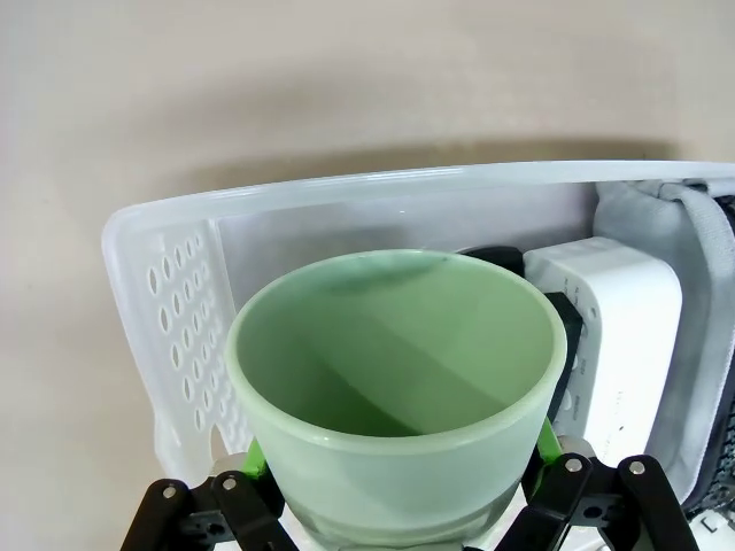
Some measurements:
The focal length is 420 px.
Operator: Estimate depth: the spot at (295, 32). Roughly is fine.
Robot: Roughly 15 cm.
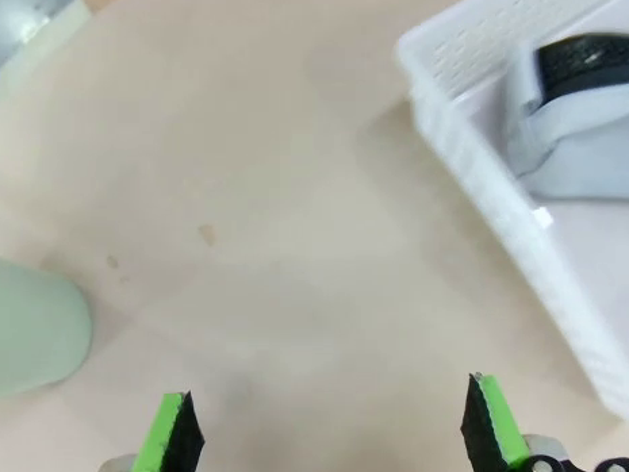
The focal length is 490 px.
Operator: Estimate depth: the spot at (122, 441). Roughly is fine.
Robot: Roughly 25 cm.
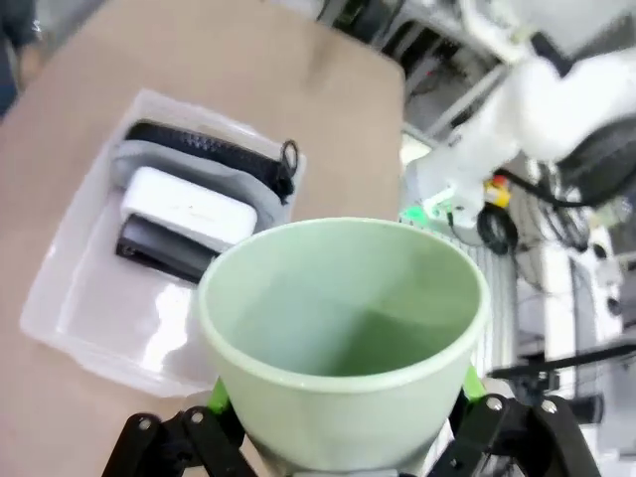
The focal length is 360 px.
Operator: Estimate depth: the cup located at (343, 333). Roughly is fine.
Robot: Roughly 14 cm.
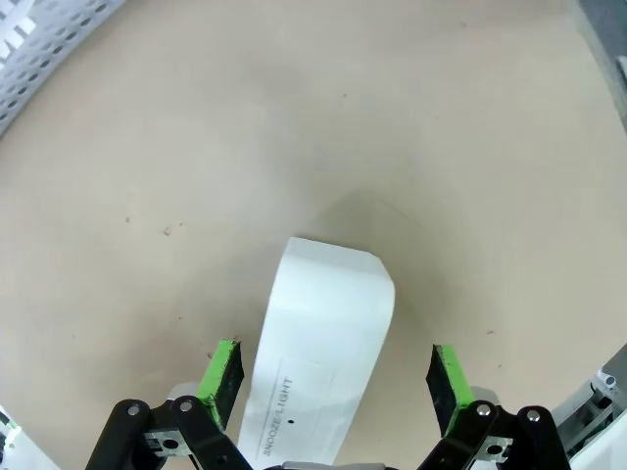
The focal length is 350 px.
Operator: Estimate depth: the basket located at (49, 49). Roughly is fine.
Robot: Roughly 14 cm.
